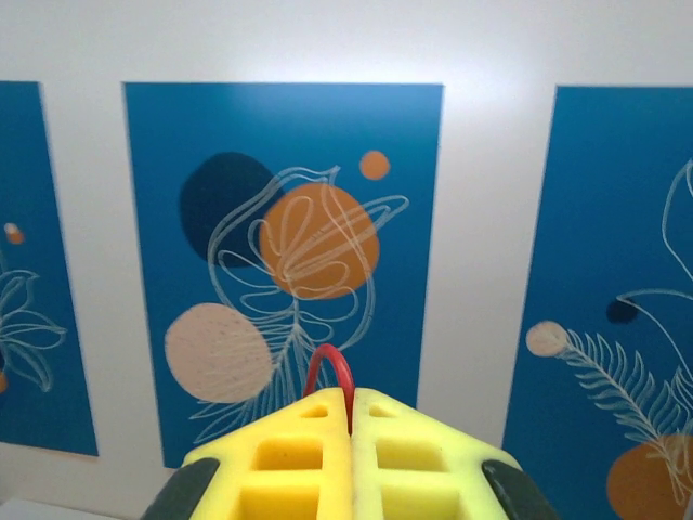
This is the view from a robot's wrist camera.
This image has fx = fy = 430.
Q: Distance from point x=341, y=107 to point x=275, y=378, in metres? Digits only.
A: 0.396
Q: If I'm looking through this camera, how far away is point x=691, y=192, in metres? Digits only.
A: 0.477
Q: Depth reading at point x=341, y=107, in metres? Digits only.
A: 0.518
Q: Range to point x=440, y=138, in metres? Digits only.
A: 0.508
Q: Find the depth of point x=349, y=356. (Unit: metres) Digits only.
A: 0.608
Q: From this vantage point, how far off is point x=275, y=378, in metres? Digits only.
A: 0.639
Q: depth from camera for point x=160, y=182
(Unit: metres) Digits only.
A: 0.585
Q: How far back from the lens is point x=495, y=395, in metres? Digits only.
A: 0.585
